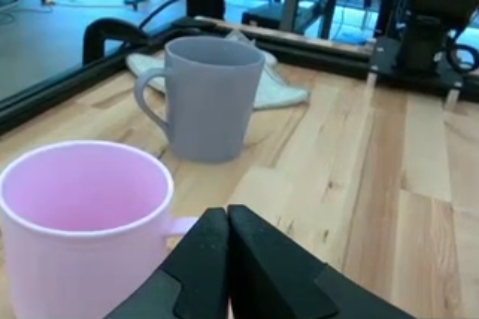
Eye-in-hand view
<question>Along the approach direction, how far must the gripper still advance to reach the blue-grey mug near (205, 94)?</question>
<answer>301 mm</answer>
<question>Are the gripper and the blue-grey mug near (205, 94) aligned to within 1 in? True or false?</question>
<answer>false</answer>
